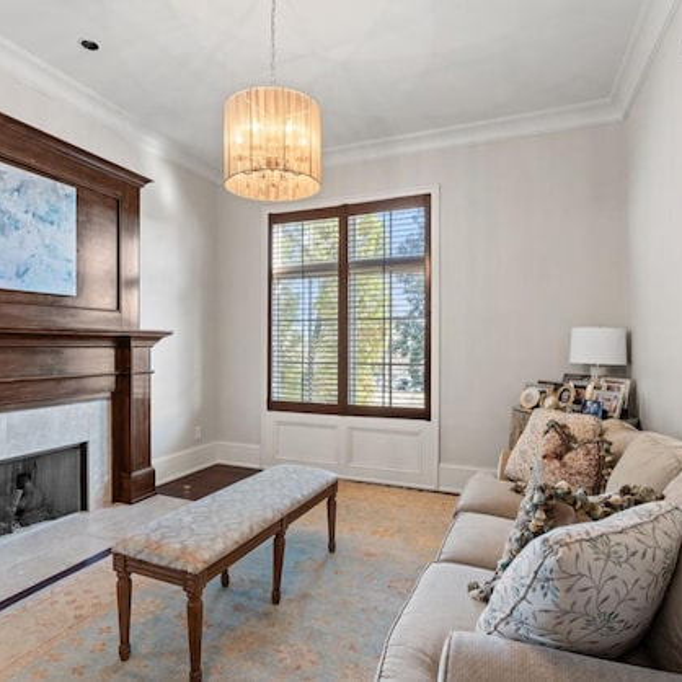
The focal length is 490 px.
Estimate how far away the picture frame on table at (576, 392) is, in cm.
350.8
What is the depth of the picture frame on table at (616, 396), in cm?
320.9
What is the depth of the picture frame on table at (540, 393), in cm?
358.4
